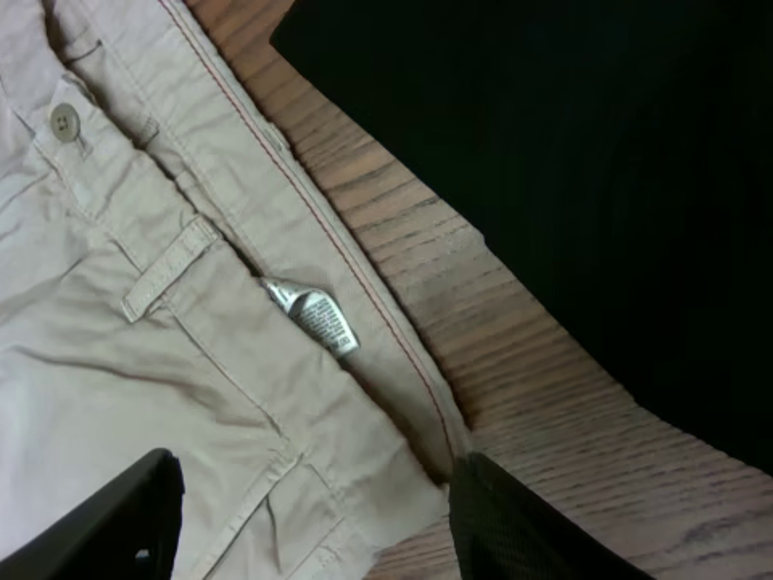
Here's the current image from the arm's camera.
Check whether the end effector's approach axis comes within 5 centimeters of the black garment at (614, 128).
No.
